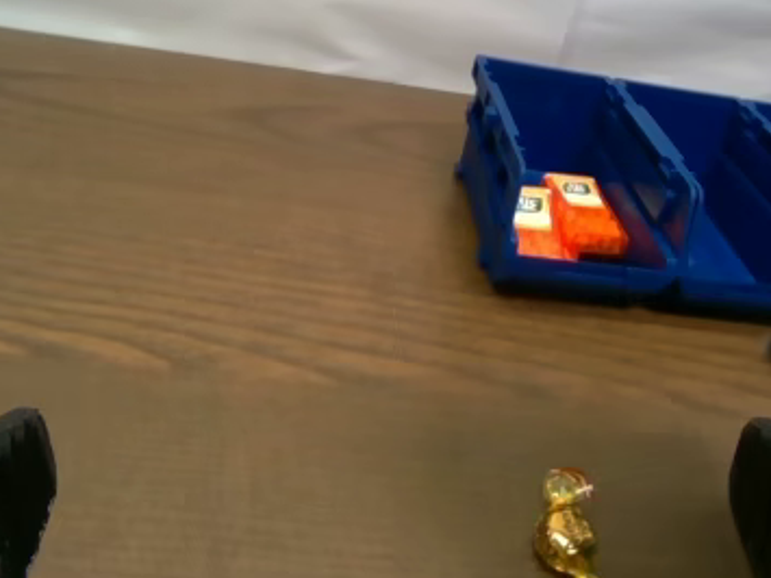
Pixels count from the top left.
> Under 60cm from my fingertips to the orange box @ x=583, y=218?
Yep.
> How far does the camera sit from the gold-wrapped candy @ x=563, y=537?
25.8cm.
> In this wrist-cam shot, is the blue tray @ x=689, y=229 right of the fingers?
Yep.
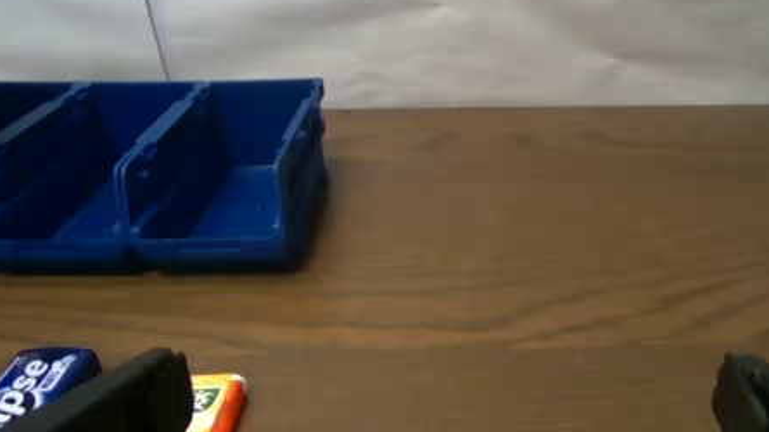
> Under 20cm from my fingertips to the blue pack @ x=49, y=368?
Nope.
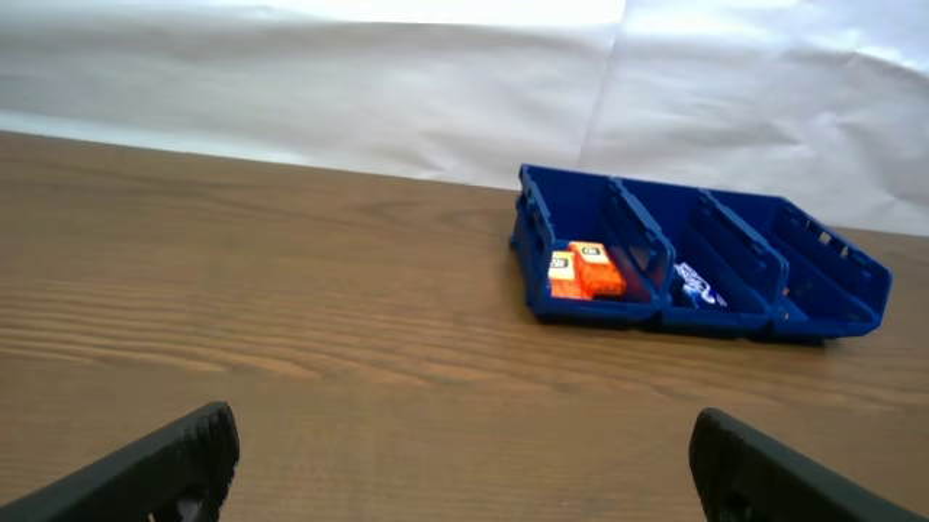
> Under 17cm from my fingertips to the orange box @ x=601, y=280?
Nope.
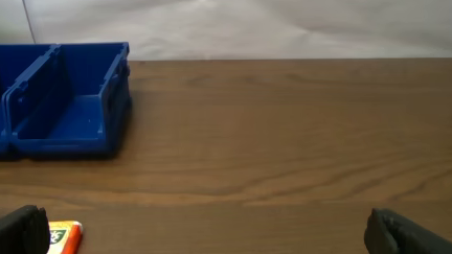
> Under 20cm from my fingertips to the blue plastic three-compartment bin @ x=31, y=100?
Nope.
